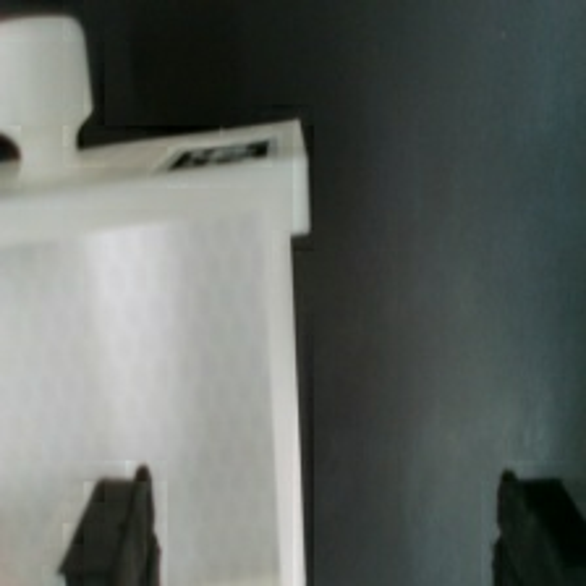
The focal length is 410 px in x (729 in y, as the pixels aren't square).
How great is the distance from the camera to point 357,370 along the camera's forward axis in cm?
12.7

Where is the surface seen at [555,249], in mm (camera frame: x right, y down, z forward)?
(77, -6, 123)

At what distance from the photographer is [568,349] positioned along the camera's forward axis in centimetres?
12.8

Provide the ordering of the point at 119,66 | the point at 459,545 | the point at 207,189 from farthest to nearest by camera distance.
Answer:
the point at 459,545, the point at 119,66, the point at 207,189

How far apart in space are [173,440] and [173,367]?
1.4 centimetres

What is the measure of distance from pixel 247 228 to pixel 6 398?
78 mm

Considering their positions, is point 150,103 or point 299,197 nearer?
point 299,197

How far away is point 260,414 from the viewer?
0.420ft

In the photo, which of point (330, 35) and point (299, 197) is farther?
point (330, 35)

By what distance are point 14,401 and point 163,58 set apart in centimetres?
7.4

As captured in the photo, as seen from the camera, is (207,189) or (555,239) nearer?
(207,189)

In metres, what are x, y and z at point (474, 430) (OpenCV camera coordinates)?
(0.056, 0.025, 0.132)

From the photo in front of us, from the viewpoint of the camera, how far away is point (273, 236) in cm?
7.7

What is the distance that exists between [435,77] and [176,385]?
90 millimetres

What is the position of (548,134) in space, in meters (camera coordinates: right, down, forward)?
(0.071, -0.024, 0.117)

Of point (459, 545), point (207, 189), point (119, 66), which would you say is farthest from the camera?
point (459, 545)

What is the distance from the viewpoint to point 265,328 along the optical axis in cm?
12.4

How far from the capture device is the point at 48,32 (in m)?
0.09

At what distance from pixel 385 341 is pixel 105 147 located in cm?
8.6

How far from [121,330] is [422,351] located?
0.296 feet

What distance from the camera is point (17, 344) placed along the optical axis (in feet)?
0.40

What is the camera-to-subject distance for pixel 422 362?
0.13 meters

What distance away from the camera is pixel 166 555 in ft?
0.44
